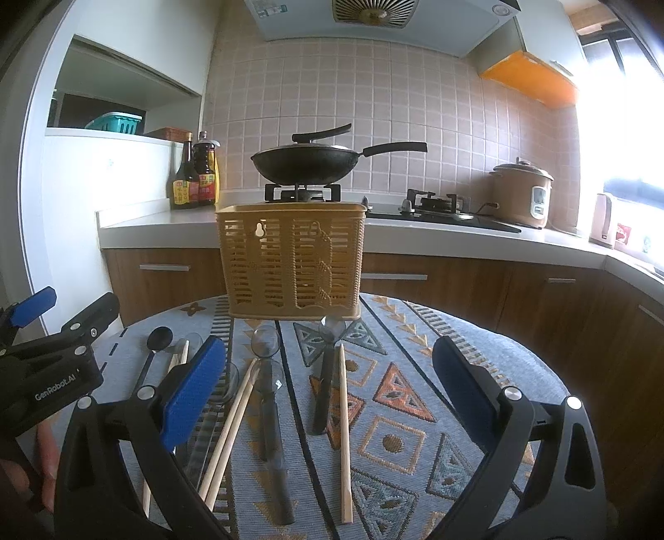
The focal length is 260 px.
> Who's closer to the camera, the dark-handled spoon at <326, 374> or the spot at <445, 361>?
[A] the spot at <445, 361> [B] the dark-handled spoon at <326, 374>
[A] the spot at <445, 361>
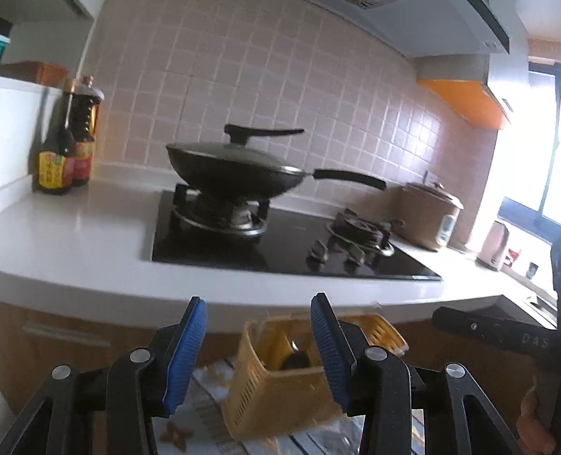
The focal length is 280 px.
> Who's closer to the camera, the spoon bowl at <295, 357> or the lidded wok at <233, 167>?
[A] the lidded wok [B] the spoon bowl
[B] the spoon bowl
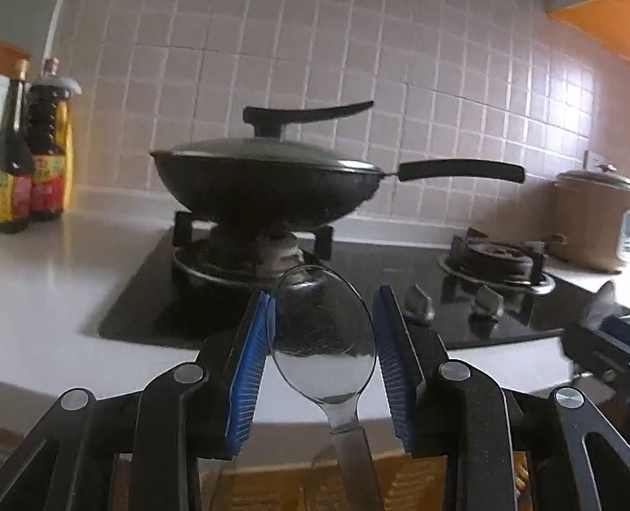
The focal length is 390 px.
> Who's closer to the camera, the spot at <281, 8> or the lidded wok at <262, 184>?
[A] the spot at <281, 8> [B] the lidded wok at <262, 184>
[B] the lidded wok at <262, 184>
